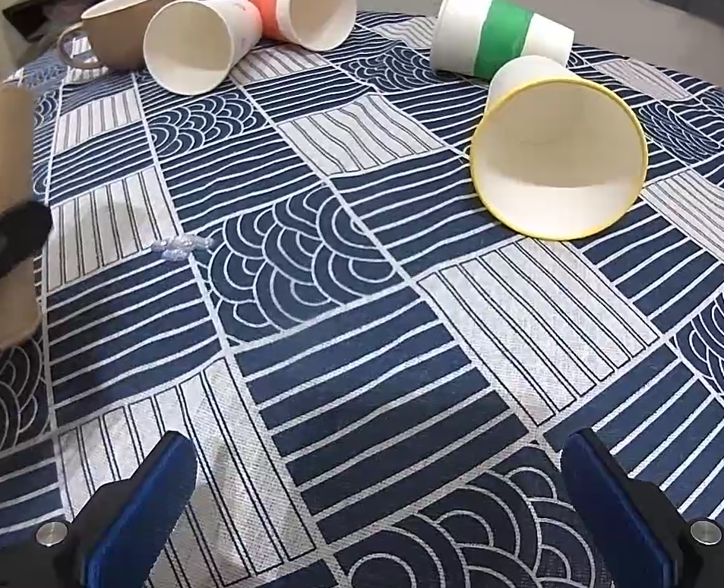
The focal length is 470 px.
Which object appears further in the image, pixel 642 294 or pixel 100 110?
pixel 100 110

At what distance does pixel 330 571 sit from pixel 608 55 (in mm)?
476

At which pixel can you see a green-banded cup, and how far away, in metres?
[499,31], 0.265 metres

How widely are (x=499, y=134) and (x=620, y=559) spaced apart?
162mm

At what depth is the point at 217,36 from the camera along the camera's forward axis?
0.290m

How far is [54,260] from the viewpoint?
0.199 m

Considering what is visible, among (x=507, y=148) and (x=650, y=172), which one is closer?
(x=507, y=148)

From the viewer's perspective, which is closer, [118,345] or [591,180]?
[118,345]

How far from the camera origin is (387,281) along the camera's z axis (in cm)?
18.3

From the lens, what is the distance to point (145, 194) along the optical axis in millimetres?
229

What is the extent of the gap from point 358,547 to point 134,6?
417 mm

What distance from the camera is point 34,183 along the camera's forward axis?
0.249 metres

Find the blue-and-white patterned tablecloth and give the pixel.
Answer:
[374, 272]

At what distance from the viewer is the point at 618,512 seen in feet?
0.251

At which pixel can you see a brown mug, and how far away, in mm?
[126,25], 319 mm

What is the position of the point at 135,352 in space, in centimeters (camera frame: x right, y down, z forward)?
(-8.6, 2.2, 16.2)

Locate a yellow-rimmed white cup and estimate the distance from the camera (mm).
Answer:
[557,157], 198 mm

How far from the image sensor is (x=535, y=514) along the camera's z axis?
0.121 metres

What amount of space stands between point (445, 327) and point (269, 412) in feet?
0.226

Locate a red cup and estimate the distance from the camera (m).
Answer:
[301, 4], 0.325 m

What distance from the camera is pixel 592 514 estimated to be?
88mm

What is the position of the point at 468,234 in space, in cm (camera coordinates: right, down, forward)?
(4.6, -2.6, 20.0)
